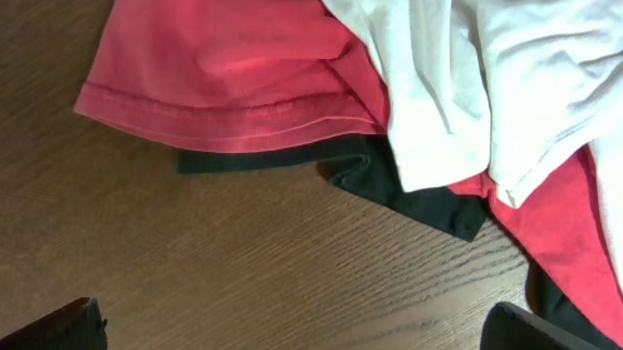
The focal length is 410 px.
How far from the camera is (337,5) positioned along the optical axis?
18.3 centimetres

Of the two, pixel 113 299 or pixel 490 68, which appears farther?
pixel 113 299

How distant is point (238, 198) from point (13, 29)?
0.142 metres

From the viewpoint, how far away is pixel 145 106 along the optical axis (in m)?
0.198

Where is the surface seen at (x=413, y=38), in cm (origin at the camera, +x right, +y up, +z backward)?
(4.5, 6.0, -18.1)

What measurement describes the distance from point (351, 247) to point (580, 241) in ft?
0.367

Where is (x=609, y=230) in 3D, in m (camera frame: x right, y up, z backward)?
(0.143, -0.027, -0.201)

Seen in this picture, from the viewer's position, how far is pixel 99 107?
19.7cm

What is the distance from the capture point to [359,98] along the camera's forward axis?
0.627ft

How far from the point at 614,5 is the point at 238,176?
185 mm

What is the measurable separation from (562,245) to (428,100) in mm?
100

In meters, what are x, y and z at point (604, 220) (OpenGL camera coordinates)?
(0.140, -0.022, -0.200)

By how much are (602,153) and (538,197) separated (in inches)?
1.29

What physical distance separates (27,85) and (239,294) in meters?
0.151

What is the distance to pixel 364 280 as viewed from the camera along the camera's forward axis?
0.694ft

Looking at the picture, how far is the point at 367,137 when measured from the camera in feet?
0.647

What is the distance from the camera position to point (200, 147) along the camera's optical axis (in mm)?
196

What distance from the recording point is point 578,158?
19.5 cm

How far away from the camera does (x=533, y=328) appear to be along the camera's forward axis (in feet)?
0.259

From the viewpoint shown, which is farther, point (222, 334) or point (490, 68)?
point (222, 334)

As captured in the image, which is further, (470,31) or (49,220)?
(49,220)
